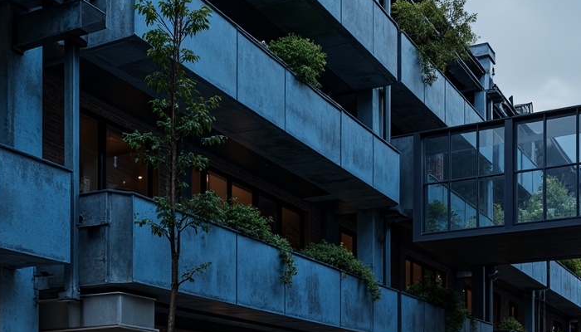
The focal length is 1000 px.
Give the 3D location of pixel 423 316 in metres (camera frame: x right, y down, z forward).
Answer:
(3.84, 4.34, 29.04)

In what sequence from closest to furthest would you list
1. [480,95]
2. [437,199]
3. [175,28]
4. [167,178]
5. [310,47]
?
[175,28]
[167,178]
[310,47]
[437,199]
[480,95]

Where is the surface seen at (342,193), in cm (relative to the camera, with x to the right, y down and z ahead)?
(137, 73, 2651)

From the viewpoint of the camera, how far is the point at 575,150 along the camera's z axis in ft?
88.5

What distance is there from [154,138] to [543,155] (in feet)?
54.5

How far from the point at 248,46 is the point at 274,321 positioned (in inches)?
243

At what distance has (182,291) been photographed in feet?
56.2

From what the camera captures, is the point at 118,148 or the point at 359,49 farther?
the point at 359,49

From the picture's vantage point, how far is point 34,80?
15.2 m

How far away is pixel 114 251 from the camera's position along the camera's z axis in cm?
1539

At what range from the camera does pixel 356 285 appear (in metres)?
24.7

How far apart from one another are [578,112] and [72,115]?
53.2 feet

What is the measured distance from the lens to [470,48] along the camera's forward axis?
132 feet

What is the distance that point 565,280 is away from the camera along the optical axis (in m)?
45.4

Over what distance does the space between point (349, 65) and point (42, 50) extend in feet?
40.0

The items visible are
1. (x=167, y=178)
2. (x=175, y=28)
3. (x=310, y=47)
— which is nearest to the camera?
(x=175, y=28)

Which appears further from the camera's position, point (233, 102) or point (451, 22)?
point (451, 22)

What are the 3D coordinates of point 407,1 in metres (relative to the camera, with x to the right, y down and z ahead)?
(3.72, -5.22, 31.57)

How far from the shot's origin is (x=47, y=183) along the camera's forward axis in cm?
1438

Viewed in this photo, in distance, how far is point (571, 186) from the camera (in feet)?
87.4

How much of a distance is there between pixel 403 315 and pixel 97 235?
13943 millimetres

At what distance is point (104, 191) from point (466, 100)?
24.0m
